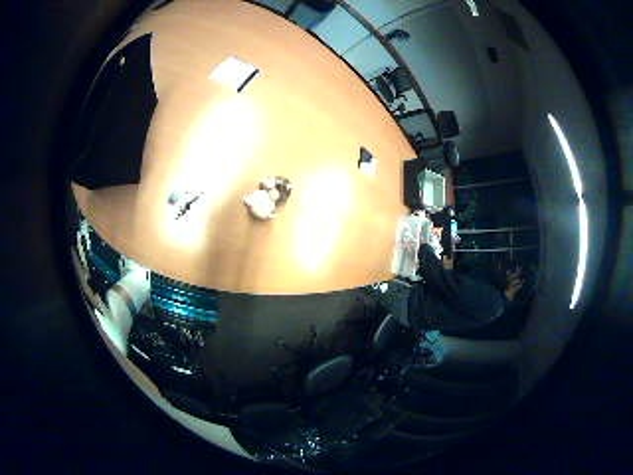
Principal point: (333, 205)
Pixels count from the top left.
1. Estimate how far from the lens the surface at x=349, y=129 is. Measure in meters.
0.774
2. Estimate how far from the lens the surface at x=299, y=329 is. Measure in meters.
1.185
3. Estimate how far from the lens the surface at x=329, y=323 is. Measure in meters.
1.421
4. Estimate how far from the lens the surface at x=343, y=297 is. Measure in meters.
1.609
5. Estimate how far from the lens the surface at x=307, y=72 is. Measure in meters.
0.609
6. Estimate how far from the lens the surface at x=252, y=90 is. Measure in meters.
0.429
